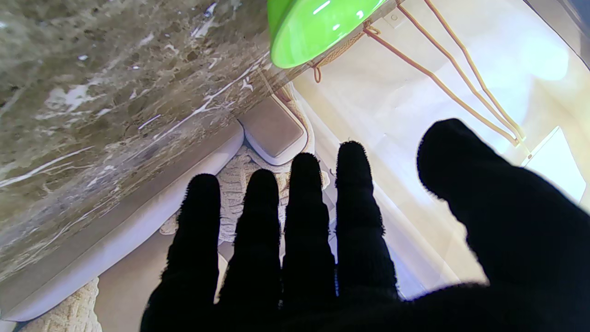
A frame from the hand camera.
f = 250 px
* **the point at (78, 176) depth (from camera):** 26.7 centimetres
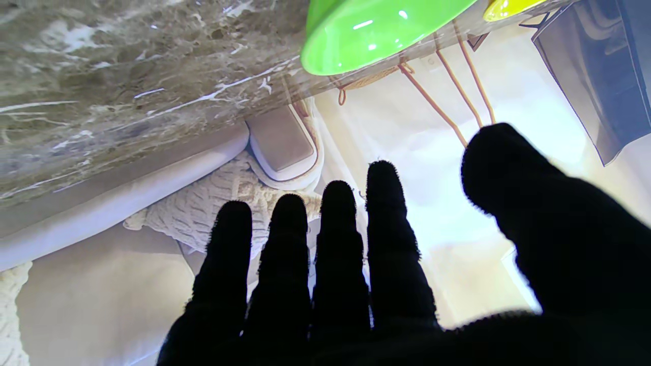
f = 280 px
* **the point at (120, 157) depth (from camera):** 39.3 centimetres
